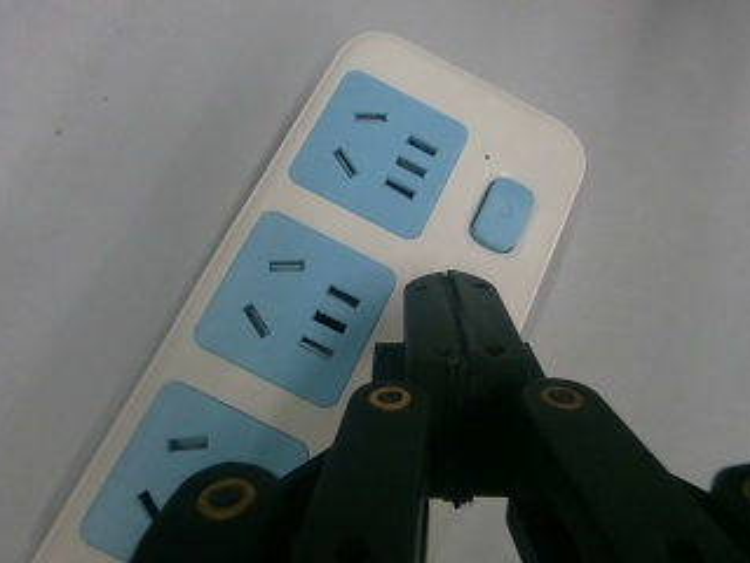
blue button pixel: 502,214
